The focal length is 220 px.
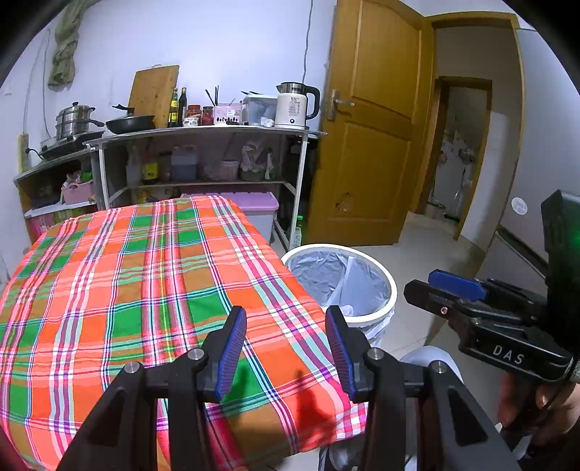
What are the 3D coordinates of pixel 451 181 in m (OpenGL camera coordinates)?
(2.447, 1.078, -2.552)

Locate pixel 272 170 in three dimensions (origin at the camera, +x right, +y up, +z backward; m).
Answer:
(-0.094, 0.496, -1.278)

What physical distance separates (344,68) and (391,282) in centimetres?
115.1

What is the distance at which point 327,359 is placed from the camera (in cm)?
21.9

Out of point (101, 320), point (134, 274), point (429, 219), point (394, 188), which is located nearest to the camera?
point (101, 320)

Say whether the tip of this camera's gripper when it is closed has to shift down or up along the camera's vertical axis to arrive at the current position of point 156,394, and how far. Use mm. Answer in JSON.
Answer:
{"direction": "down", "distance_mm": 18}

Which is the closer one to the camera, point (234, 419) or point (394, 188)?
point (234, 419)

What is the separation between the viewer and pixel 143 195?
1.166m

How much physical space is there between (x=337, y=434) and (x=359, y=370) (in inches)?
6.91

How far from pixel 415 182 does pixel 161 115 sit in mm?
1752

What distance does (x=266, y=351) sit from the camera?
0.713 ft

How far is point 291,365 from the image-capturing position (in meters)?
0.207

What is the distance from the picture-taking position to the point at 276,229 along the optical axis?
1.554 metres

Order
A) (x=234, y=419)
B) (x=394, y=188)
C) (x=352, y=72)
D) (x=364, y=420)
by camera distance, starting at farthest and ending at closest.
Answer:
(x=394, y=188), (x=352, y=72), (x=364, y=420), (x=234, y=419)

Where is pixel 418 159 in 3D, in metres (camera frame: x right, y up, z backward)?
(0.942, 0.673, -1.299)

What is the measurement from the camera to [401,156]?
1253 mm

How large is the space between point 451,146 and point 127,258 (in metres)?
3.596

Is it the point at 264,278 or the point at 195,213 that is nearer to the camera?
the point at 264,278

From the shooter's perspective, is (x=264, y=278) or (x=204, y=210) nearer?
(x=264, y=278)

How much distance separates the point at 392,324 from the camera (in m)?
0.957

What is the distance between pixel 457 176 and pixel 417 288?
12.071ft

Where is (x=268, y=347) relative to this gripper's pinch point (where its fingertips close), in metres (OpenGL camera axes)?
(-0.020, -0.066, -0.092)

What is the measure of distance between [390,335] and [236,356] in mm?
1000

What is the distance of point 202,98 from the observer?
104.7cm

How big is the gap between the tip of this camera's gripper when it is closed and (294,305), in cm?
15.6

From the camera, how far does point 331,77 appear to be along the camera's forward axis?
35.02 inches

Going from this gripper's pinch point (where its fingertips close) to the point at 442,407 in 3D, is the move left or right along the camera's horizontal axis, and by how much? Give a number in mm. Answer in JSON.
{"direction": "right", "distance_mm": 48}
